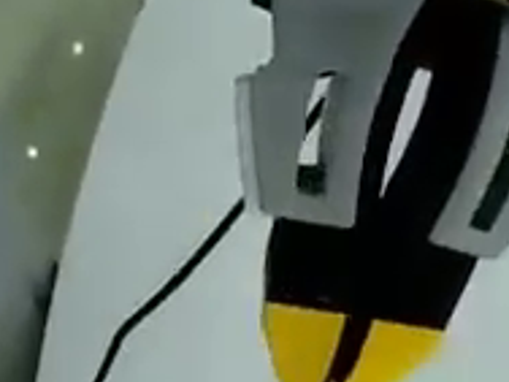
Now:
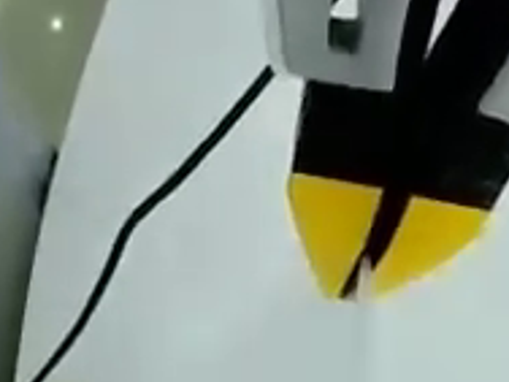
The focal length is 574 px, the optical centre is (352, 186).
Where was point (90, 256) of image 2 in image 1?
[84, 363]
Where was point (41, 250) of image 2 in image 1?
[42, 358]
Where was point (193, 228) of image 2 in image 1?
[186, 340]
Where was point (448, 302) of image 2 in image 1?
out of view
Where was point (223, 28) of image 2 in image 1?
[205, 152]
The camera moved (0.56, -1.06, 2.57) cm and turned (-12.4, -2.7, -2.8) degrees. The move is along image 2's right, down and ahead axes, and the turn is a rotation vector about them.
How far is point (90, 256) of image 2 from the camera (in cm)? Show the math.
Same point in image 1: (84, 363)
Lens distortion: too large to triangulate
Depth ~ 34.3 cm
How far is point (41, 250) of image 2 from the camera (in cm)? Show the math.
Same point in image 1: (42, 358)
Lens distortion: too large to triangulate
Depth ~ 32.8 cm
